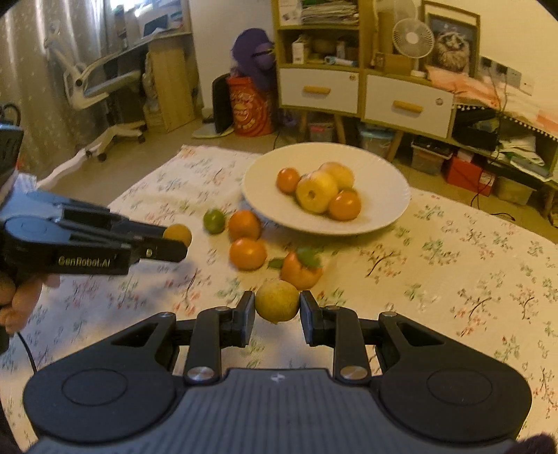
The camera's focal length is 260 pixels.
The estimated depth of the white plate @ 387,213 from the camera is 27 centimetres.
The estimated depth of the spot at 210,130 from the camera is 149 centimetres.
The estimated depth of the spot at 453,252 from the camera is 26 centimetres.
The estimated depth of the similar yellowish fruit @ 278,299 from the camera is 13 centimetres.
